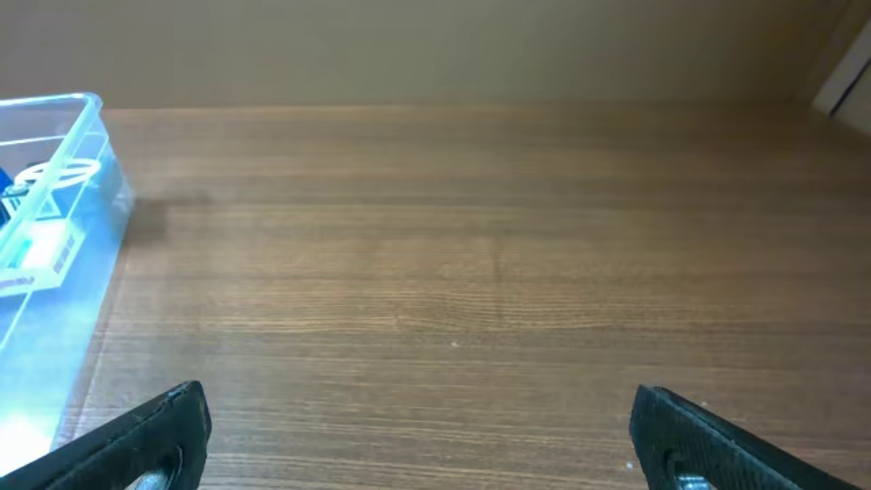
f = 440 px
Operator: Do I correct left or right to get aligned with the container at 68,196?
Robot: Confirmed: left.
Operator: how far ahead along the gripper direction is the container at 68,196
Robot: The container at 68,196: 9.8 in.
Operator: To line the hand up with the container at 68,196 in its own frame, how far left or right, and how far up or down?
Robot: It's 11.1 in left and 1.4 in down.
